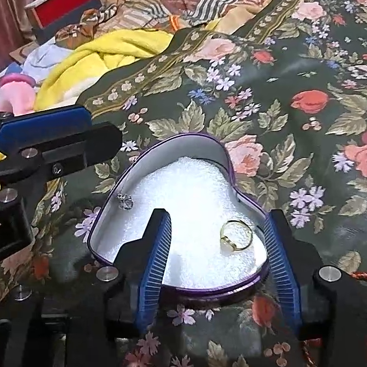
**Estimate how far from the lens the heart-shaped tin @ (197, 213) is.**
17.1 centimetres

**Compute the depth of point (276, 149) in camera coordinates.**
20.2 centimetres

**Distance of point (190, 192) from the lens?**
17.9 centimetres

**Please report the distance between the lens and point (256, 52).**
26.9 centimetres

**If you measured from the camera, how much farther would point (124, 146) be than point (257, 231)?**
7.1 centimetres

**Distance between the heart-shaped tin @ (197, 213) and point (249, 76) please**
15.6 centimetres

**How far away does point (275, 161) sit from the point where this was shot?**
19.9 centimetres

